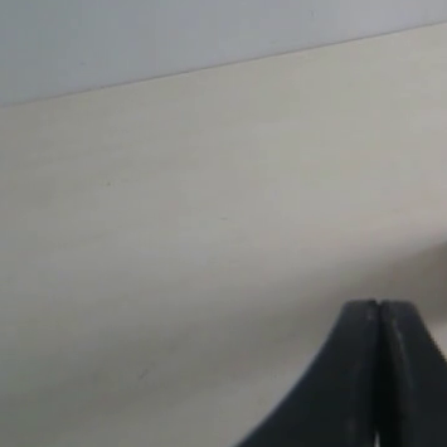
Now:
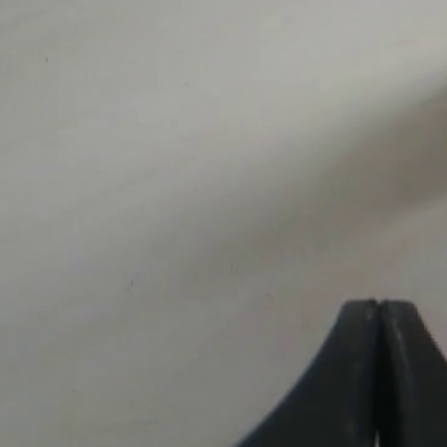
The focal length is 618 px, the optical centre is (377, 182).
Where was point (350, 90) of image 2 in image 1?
[352, 241]
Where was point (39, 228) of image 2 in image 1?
[72, 315]
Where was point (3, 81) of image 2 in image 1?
[65, 195]
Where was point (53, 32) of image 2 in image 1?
[116, 164]
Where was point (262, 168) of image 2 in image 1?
[272, 290]
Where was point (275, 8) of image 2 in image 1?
[300, 173]
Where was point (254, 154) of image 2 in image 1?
[267, 279]
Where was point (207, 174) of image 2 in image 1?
[225, 289]
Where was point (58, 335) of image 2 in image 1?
[69, 407]
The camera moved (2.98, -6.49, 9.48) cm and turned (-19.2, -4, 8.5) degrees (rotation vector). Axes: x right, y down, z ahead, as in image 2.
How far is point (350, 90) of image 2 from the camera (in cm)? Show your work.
In image 1: (352, 241)
Lens distortion: small
Without the rotation = (352, 241) rotated by (19.2, 4, -8.5) degrees = (389, 31)
Parallax in y = 31 - 90 = -59 px
Pixels from centre = 31 - 182 = -151 px
Depth = (focal length · move down - pixels from centre · move ahead) / parallax = (618 · (-6.49) - (-151) · 9.48) / (-59) = (-4010.82 - (-1431.48)) / (-59) = -2579.34 / (-59) = 43.7 cm
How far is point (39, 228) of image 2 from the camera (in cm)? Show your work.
In image 1: (72, 315)
Lens distortion: small
Without the rotation = (72, 315) rotated by (19.2, 4, -8.5) degrees = (138, 144)
Parallax in x = 138 - 39 = 99 px
Pixels from centre = 138 - 377 = -239 px
Depth = (focal length · move right - pixels from centre · move ahead) / parallax = (618 · 2.98 - (-239) · 9.48) / 99 = (1841.64 - (-2265.72)) / 99 = 4107.36 / 99 = 41.5 cm
